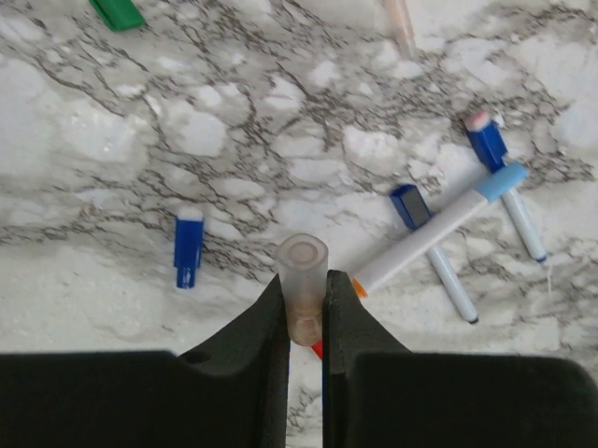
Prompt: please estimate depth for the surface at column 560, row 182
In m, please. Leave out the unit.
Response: 0.254

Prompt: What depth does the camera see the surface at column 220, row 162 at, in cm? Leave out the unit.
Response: 20.3

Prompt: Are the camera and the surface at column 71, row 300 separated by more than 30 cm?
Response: no

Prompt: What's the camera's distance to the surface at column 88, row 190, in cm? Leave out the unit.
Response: 19.3

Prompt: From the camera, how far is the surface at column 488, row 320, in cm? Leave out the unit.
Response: 26.2

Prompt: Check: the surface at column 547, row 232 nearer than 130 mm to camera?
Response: no

